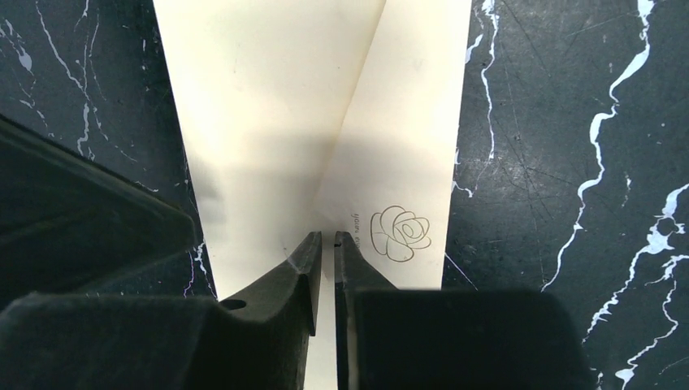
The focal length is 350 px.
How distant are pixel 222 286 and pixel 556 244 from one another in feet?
0.504

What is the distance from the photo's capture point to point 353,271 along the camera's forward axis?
0.319 ft

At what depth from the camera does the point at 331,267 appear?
0.162m

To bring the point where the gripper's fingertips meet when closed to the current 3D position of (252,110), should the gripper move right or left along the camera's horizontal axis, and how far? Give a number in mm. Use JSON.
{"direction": "left", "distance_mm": 28}

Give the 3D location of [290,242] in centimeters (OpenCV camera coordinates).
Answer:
(-2.5, 2.0, 15.9)

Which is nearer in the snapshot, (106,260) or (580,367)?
(580,367)

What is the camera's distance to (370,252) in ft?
0.503

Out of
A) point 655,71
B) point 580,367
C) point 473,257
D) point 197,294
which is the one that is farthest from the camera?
point 197,294

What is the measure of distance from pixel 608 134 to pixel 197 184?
0.524ft

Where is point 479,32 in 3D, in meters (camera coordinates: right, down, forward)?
(0.044, -0.054, 0.113)

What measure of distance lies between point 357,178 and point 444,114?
0.040 m

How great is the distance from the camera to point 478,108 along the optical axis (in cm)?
12.3

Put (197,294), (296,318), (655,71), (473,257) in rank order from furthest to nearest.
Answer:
(197,294) > (473,257) > (655,71) > (296,318)

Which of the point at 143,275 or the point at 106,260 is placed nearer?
the point at 106,260

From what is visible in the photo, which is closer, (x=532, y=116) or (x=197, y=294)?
(x=532, y=116)

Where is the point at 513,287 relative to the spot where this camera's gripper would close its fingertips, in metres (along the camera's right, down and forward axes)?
(0.080, 0.020, 0.001)

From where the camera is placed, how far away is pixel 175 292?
0.609 ft

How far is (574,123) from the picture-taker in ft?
0.392

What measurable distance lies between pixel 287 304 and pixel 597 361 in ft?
0.184

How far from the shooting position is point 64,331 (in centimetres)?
3.2

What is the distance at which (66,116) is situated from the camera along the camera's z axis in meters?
0.153

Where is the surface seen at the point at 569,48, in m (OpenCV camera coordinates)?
(0.071, -0.048, 0.111)

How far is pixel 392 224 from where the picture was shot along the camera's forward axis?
146 millimetres

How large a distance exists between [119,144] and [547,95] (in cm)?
17.2

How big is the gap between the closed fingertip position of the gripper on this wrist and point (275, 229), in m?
0.025

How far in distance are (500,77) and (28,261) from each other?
0.502 ft

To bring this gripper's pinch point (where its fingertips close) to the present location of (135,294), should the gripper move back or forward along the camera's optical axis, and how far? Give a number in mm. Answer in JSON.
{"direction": "forward", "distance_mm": 43}
